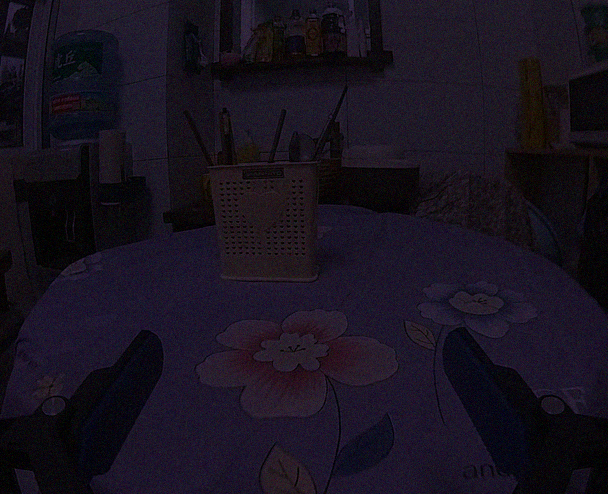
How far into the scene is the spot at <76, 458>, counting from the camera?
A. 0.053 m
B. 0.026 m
A.

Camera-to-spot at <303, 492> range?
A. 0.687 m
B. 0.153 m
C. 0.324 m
B.

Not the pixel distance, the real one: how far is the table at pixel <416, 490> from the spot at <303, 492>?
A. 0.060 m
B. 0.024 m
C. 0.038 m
A.

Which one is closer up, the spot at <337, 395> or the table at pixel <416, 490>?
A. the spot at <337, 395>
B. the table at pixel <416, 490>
B.

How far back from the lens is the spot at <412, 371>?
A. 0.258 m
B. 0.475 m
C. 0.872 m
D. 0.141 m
A.

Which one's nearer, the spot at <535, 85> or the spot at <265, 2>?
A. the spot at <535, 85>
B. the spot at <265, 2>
A.

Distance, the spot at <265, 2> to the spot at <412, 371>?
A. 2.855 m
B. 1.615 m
B.

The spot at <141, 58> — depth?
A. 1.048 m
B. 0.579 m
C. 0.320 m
A.

